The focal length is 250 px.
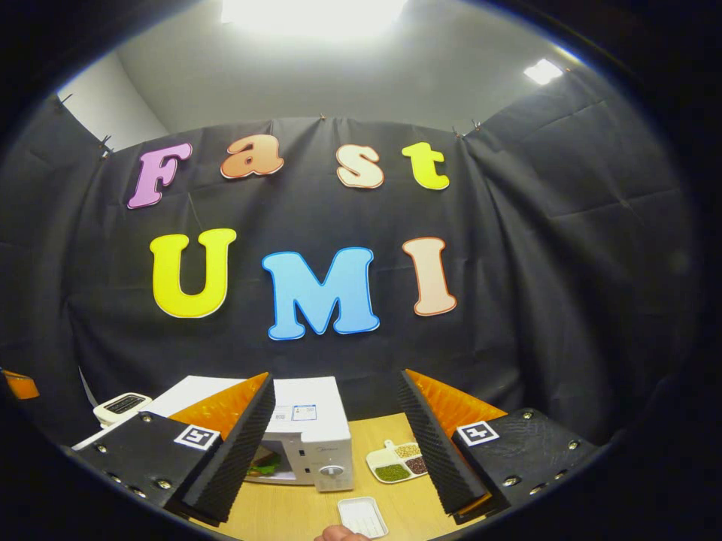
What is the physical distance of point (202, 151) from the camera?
0.653 metres

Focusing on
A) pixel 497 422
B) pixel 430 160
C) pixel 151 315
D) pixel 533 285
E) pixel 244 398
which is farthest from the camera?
pixel 430 160

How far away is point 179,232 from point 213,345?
1.386 feet

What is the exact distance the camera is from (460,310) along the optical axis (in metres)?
0.812

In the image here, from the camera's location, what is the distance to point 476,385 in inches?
29.57

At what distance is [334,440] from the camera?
0.925ft

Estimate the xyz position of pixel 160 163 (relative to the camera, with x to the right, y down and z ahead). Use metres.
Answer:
(-0.748, -0.485, 0.589)

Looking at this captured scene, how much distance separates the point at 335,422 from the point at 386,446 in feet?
0.951

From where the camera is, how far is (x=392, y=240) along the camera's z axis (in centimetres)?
80.8

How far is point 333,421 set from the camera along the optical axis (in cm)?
33.9

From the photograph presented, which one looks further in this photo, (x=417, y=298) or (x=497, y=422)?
(x=417, y=298)

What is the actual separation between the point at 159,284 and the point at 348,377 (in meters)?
0.691

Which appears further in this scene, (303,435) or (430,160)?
(430,160)

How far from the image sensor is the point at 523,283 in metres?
0.744

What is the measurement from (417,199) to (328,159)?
37.4 cm

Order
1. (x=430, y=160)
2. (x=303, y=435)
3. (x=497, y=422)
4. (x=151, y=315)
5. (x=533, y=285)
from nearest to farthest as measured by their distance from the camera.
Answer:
(x=497, y=422), (x=303, y=435), (x=151, y=315), (x=533, y=285), (x=430, y=160)

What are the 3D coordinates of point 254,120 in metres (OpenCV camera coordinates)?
(-0.413, -0.715, 0.738)

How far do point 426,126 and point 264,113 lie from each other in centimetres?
144.1

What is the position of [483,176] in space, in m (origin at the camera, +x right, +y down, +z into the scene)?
(0.575, -0.484, 0.928)

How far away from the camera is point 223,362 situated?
591 mm

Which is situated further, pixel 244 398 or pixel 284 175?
pixel 284 175

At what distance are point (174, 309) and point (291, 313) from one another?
1.240 ft

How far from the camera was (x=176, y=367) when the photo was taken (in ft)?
1.747
